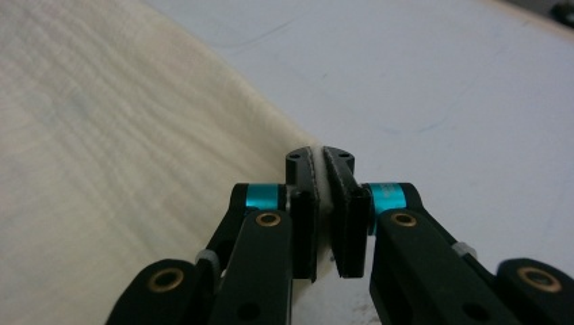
Point (79, 272) is at a depth of 4.6 inches.
The vector from point (182, 187) to point (79, 272) has a length of 2.1 inches.
The distance from point (272, 165) to point (256, 214) is 2.7 inches.
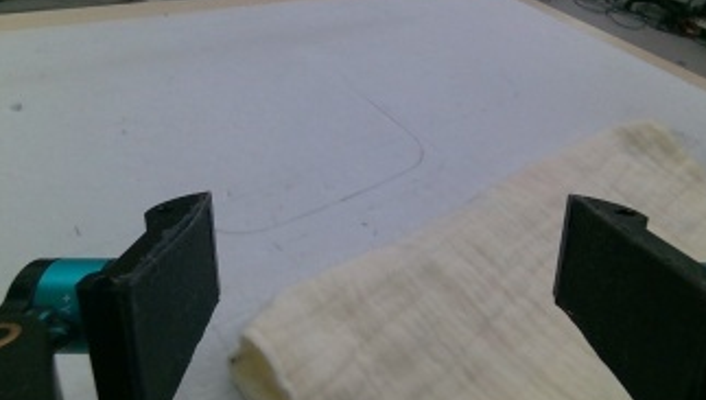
Point (516, 108) is at a depth of 13.6 inches.
The vector from point (516, 108) to point (648, 57) has a length of 9.6 inches.
The distance from point (593, 95) to point (372, 200) is 9.9 inches.
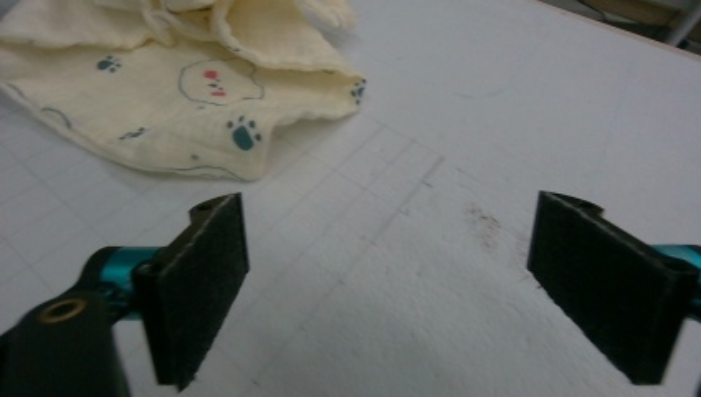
Point (319, 101) is at a depth of 8.6 inches.
The vector from point (425, 161) to point (419, 143) has a length of 0.6 inches.
The distance from point (319, 101) to point (308, 191) is 2.7 inches.
